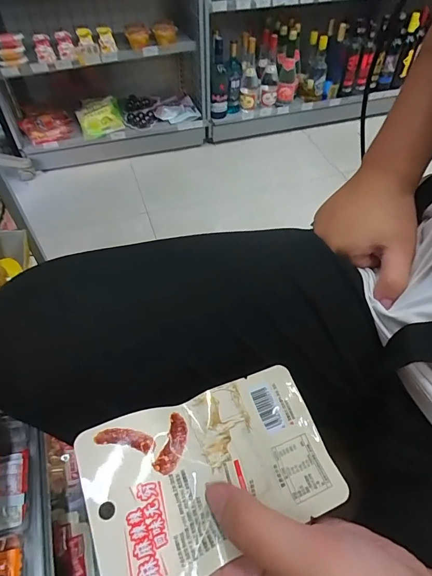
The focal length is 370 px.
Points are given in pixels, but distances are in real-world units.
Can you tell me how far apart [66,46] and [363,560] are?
5.185 ft

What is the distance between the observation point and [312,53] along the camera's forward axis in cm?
162.4

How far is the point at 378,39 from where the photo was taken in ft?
5.190

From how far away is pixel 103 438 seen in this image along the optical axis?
0.206 metres

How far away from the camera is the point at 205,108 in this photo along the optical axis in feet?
5.015

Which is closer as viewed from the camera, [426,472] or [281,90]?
[426,472]

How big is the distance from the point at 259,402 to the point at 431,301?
0.495 ft

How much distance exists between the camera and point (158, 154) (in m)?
1.611

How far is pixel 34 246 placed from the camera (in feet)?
1.664

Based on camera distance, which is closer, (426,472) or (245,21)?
(426,472)

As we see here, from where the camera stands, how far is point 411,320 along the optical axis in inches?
11.04

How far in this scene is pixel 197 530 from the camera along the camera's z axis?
7.52 inches

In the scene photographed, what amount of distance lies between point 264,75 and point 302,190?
0.516m

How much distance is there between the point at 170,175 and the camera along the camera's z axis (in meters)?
1.641

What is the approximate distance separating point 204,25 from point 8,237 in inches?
53.13

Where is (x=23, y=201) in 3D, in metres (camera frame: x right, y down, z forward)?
(-0.706, -0.318, 1.369)

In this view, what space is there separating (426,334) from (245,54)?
63.30 inches

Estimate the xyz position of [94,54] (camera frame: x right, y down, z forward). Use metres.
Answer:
(-0.431, -0.830, 1.331)

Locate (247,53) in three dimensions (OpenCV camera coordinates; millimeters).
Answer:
(132, -971, 1546)

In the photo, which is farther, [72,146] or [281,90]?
[281,90]

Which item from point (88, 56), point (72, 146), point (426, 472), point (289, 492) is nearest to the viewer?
point (289, 492)

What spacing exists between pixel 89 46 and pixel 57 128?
340 mm

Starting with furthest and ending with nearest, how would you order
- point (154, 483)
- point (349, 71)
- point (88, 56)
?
1. point (349, 71)
2. point (88, 56)
3. point (154, 483)
